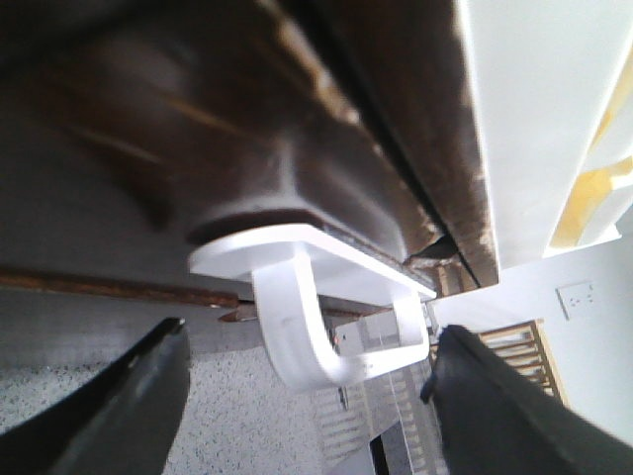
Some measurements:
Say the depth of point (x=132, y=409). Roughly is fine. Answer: It's 3 in away.
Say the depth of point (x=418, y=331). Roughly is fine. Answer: It's 10 in away.
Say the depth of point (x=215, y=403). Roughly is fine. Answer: It's 14 in away.
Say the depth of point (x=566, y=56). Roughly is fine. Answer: It's 3 in away.
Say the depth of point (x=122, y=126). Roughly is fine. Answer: It's 2 in away.
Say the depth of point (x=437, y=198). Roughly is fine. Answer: It's 4 in away.
